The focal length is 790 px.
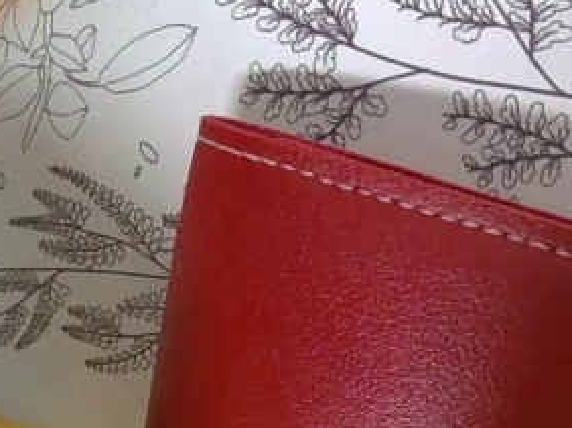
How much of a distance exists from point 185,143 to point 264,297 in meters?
0.036

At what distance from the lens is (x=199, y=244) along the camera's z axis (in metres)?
0.122

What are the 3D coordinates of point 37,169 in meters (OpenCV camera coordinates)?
(-0.044, -0.008, 0.154)

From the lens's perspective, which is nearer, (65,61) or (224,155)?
(224,155)

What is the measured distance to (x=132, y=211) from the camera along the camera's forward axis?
14.4 centimetres

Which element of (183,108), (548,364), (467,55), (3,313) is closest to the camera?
(548,364)

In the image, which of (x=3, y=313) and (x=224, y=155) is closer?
(x=224, y=155)

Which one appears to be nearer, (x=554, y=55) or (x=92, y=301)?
(x=554, y=55)

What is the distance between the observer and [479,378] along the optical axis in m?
0.098

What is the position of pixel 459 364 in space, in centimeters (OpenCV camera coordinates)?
(2.2, 1.9, 9.9)

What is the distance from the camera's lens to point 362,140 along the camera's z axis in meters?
0.123

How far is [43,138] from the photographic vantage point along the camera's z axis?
15.3cm

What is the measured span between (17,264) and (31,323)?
0.011 metres

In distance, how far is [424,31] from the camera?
118mm

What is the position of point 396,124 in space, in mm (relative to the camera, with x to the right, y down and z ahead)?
(17, -13, 121)

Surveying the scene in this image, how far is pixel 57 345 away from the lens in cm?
15.3

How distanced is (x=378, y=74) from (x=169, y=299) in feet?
0.157

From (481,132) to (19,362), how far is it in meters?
0.098

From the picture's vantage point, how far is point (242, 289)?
0.117 metres

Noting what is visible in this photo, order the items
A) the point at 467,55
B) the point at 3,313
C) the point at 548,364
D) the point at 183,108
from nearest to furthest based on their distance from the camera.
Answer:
1. the point at 548,364
2. the point at 467,55
3. the point at 183,108
4. the point at 3,313

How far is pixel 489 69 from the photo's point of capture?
0.114 m

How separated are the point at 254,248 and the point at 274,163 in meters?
0.012
